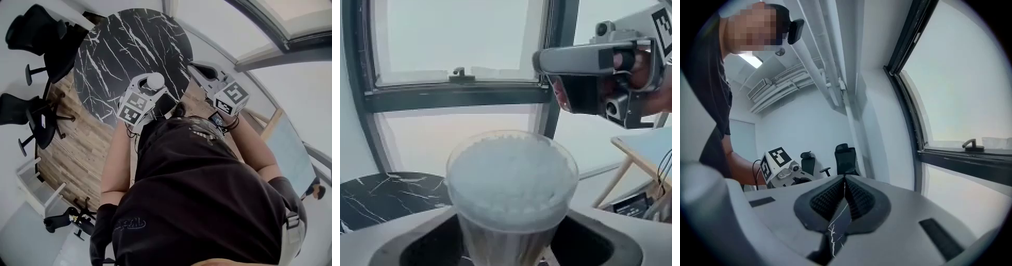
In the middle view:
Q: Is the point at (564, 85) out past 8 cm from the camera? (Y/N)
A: Y
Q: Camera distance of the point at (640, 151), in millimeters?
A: 639
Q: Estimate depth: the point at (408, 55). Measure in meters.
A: 0.588
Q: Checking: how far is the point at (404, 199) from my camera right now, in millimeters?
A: 396
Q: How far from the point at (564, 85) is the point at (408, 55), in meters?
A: 0.693
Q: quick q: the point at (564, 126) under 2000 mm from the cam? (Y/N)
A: Y
